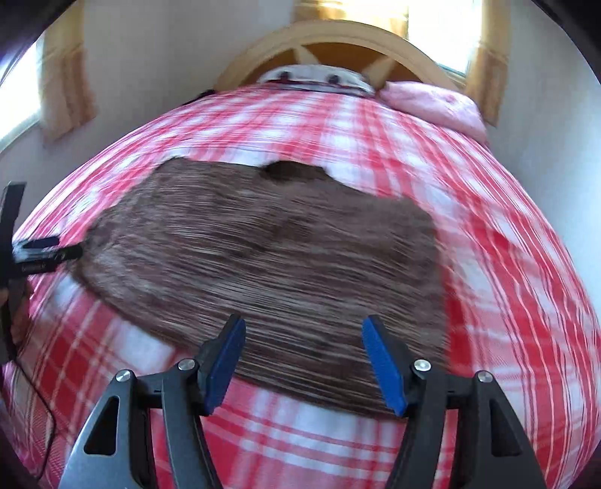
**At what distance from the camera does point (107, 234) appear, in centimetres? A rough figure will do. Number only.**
22

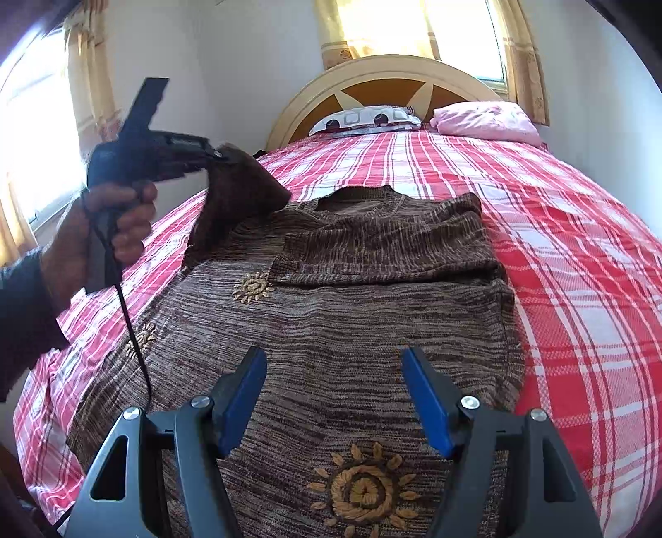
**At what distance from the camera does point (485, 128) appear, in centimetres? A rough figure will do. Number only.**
87

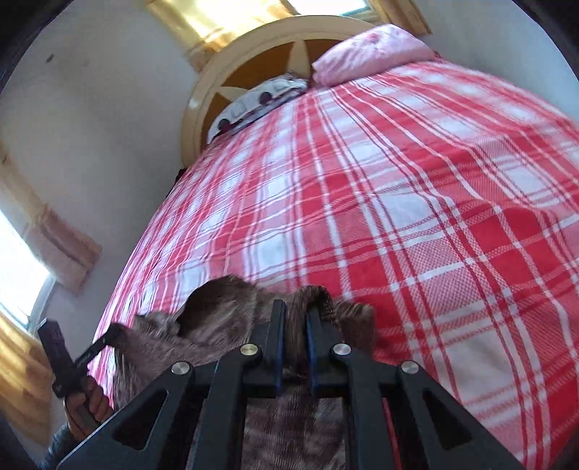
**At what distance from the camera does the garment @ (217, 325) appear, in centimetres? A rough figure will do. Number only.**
23

